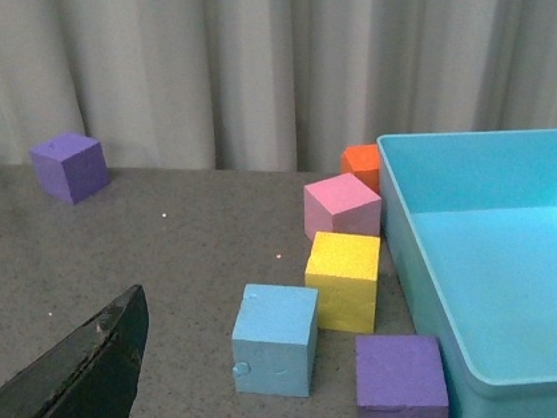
Q: Cropping away the half of the image without the part of the turquoise bin seen at x=505, y=224, which half would be kept, left or right? Return JSON.
A: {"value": "right"}
Q: To keep the nicked block seen at x=403, y=397 in the shot while discarding one half, left or right, which half goes? Return JSON.
A: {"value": "left"}
